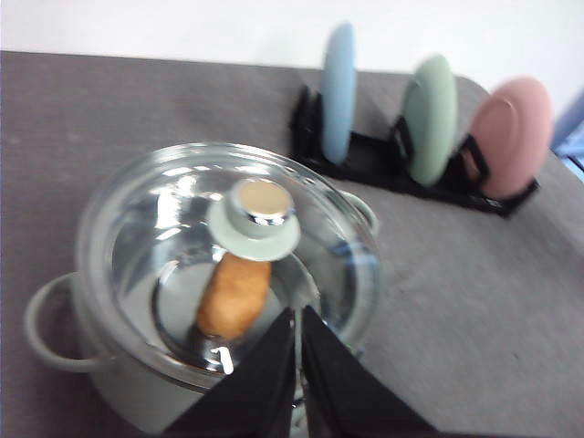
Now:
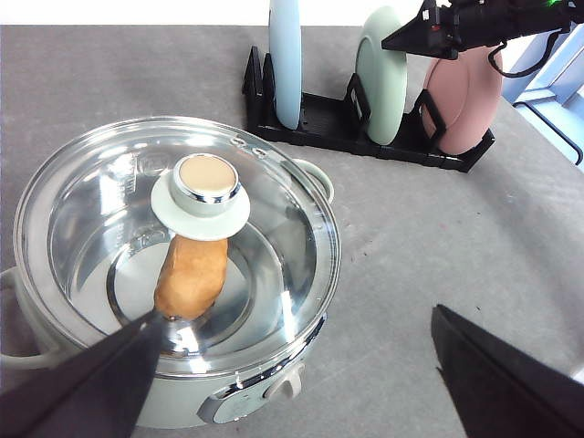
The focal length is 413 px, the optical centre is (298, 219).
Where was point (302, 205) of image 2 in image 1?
[345, 236]
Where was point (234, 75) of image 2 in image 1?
[283, 111]
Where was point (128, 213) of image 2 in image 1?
[178, 231]
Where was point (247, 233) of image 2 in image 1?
[287, 260]
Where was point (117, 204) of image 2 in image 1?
[170, 222]
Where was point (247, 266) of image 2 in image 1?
[284, 294]
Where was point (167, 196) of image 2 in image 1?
[222, 216]
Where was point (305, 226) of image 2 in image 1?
[347, 257]
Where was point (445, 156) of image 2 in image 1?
[486, 199]
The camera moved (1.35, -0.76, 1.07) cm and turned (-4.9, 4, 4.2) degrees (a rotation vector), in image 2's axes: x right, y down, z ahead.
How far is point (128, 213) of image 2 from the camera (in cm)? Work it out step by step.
Same point in image 1: (178, 231)
Lens distortion: small
With the camera's turn undone = (178, 231) rotated by (4.9, -4, -4.2) degrees = (146, 206)
Parallax in x = 146 - 128 = 18 px
Pixels from centre = 146 - 298 = -152 px
Depth = (focal length × move right - pixels from centre × move ahead) / parallax = (413 × 1.35 - (-152) × 1.07) / 18 = (557.55 - (-162.64)) / 18 = 720.19 / 18 = 40.0 cm
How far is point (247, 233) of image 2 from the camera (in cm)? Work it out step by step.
Same point in image 1: (287, 260)
Lens distortion: small
With the camera's turn undone = (287, 260) rotated by (4.9, -4, -4.2) degrees = (260, 226)
Parallax in x = 260 - 247 = 13 px
Pixels from centre = 260 - 298 = -38 px
Depth = (focal length × move right - pixels from centre × move ahead) / parallax = (413 × 1.35 - (-38) × 1.07) / 13 = (557.55 - (-40.66)) / 13 = 598.21 / 13 = 46.0 cm
